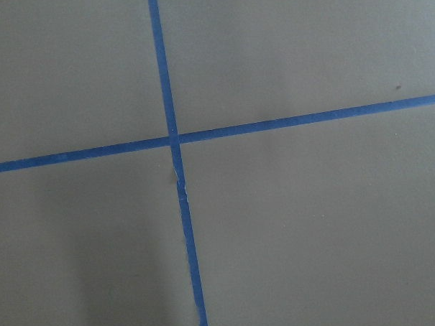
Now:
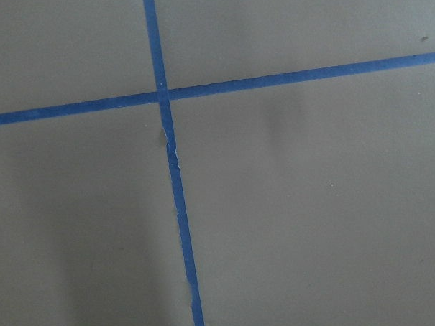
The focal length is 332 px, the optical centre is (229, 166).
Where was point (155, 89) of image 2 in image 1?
[167, 134]
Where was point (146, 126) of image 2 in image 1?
[159, 166]
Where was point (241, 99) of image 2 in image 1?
[242, 142]
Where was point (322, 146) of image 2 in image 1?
[313, 181]
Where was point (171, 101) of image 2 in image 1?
[181, 144]
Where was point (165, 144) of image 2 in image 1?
[176, 182]
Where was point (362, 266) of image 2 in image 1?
[353, 289]
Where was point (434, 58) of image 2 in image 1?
[408, 104]
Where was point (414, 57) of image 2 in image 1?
[390, 103]
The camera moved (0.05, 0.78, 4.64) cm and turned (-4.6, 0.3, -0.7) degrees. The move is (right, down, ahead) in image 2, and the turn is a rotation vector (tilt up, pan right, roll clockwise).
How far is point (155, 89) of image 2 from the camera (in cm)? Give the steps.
Match in image 1: (167, 134)
Lens distortion: small
With the camera's turn undone = (167, 134) rotated by (4.6, -0.3, 0.7) degrees = (165, 106)
Parallax in y = 106 − 89 = 17 px
Pixels from centre = 106 − 166 = -60 px
Depth = (focal length × move down − pixels from centre × move ahead) ÷ parallax = (332 × 0.78 − (-60) × 4.64) ÷ 17 = (258.96 − (-278.4)) ÷ 17 = 537.36 ÷ 17 = 31.6 cm
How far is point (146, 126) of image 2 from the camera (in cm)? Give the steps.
Match in image 1: (159, 166)
Lens distortion: small
With the camera's turn undone = (159, 166) rotated by (4.6, -0.3, 0.7) degrees = (157, 138)
Parallax in y = 138 − 126 = 12 px
Pixels from centre = 138 − 166 = -28 px
Depth = (focal length × move down − pixels from centre × move ahead) ÷ parallax = (332 × 0.78 − (-28) × 4.64) ÷ 12 = (258.96 − (-129.92)) ÷ 12 = 388.88 ÷ 12 = 32.4 cm
